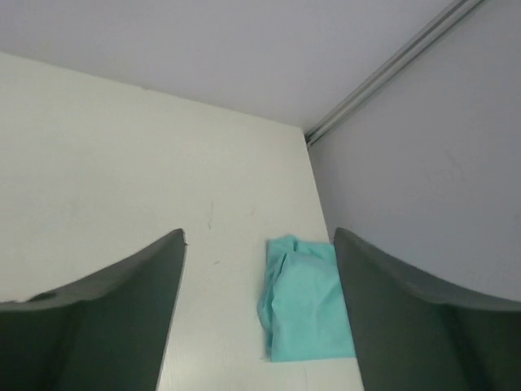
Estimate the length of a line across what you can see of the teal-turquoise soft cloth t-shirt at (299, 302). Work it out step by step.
Actual span ≈ 22.9 cm
Edges: (286, 236), (311, 358)
Apparent span = √((311 − 286)² + (358 − 236)²) = 125 px
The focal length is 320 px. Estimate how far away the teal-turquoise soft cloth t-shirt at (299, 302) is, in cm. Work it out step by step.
Distance = focal length × actual span ÷ apparent span = 320 × 22.9 ÷ 125 = 58.6 cm
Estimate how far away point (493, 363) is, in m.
0.048
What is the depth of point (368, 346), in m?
0.095
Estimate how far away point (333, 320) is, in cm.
59.9
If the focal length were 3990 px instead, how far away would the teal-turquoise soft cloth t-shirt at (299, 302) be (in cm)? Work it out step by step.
Distance = focal length × actual span ÷ apparent span = 3990 × 22.9 ÷ 125 = 731.0 cm
